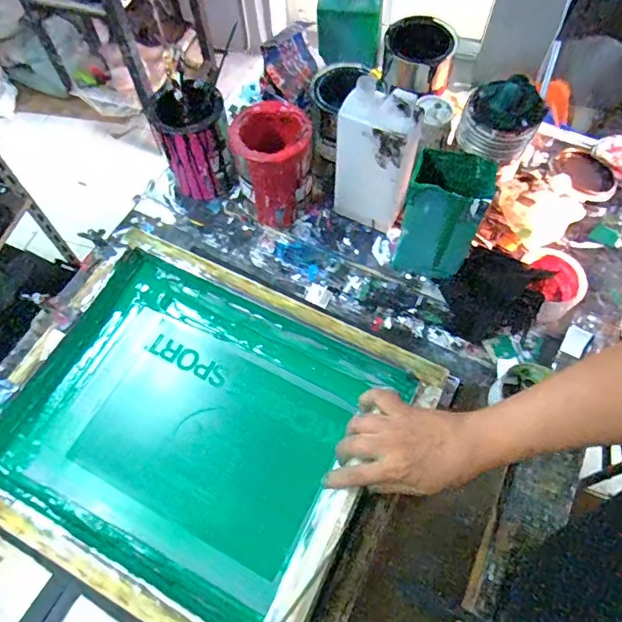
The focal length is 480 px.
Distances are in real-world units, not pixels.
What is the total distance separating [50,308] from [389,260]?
479mm

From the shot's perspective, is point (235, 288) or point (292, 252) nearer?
point (235, 288)

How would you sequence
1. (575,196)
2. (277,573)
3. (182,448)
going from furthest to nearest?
(575,196)
(182,448)
(277,573)

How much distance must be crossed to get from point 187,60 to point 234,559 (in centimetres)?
212.1

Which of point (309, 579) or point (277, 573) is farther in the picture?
point (277, 573)

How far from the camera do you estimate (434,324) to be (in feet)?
2.244

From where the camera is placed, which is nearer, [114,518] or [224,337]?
[114,518]

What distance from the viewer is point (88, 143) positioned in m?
2.008

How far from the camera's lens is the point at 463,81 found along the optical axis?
210.2cm

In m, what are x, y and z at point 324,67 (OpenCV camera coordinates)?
(0.019, -0.363, 0.714)

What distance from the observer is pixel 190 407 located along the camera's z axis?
64.0cm

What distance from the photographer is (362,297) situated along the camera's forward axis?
70.8 cm

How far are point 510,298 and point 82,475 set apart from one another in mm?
618

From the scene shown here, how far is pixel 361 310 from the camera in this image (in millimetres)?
699

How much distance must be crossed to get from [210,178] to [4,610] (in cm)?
61.8

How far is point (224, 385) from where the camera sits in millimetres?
651

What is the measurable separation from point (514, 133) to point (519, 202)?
0.312ft

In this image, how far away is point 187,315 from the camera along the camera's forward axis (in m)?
0.699

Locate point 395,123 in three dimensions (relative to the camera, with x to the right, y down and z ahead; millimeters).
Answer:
(100, -222, 566)

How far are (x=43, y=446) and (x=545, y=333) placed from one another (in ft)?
2.270

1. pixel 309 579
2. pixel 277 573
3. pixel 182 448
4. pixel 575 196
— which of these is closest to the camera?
pixel 309 579

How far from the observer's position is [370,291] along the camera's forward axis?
27.99 inches

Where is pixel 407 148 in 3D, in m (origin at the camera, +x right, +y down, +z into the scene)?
(0.116, -0.196, 0.579)
